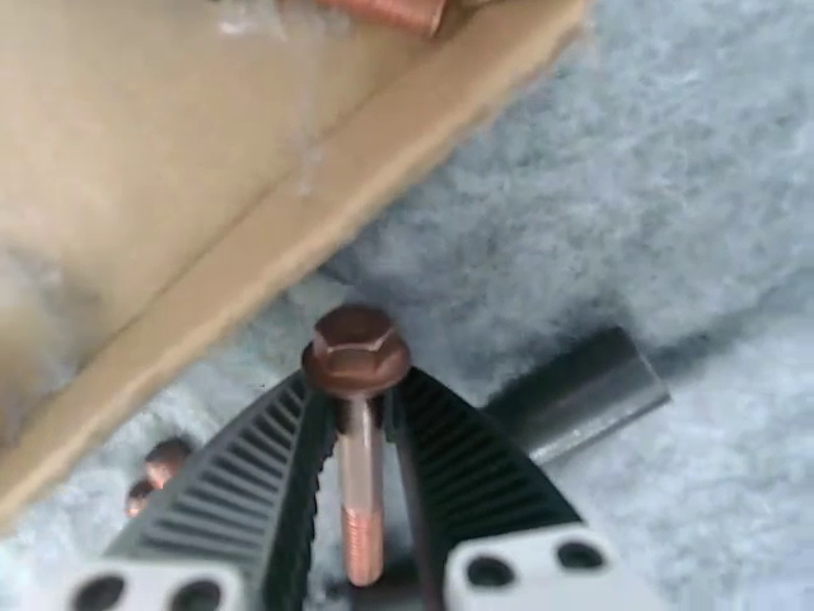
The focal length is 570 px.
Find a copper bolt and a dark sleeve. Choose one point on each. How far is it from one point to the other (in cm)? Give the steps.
Copper bolt: pixel (360, 446), depth ≈ 11.5 cm
Dark sleeve: pixel (585, 390), depth ≈ 11.4 cm
Offset across the image ≈ 4.6 cm
Depth offset = 11.5 - 11.4 = 0.1 cm
Straight-line distance = sqrt(offset across the image^2 + depth offset^2) = sqrt(4.6^2 + 0.1^2) = 4.6 cm
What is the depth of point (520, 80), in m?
0.061
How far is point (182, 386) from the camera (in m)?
0.126
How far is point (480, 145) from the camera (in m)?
0.098
